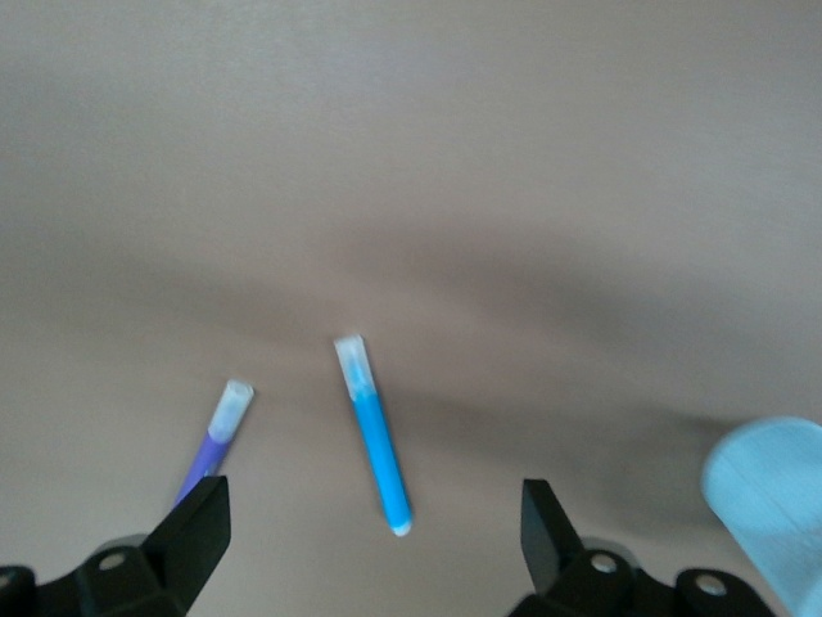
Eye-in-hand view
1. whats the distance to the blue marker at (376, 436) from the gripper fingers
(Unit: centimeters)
13.3cm.
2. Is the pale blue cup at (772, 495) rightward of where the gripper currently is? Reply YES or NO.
YES.
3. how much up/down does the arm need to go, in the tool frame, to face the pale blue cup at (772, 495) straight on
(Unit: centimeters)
4.4cm down.
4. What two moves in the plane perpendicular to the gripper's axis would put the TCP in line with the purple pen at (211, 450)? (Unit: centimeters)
11.1cm left, 4.1cm down.
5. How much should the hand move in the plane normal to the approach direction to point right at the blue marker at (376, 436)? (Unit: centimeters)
1.0cm left, 3.0cm down.
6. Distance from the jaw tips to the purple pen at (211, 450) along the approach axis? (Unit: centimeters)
13.4cm.
